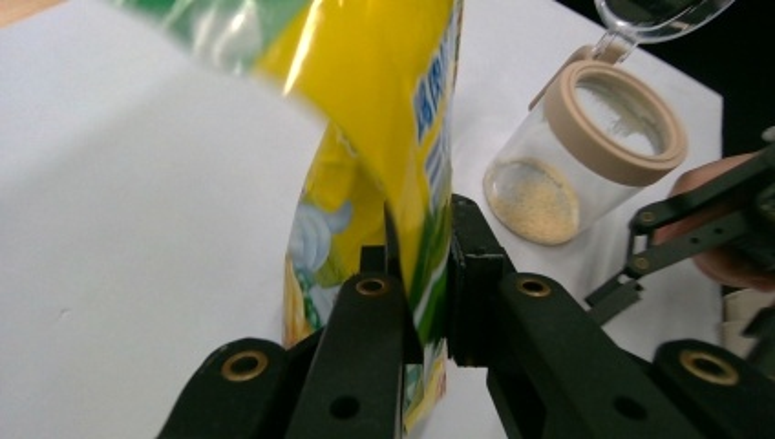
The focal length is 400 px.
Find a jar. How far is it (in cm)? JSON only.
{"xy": [596, 143], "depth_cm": 19.6}
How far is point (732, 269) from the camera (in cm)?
19.5
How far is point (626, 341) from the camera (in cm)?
25.4
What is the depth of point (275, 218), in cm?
22.9
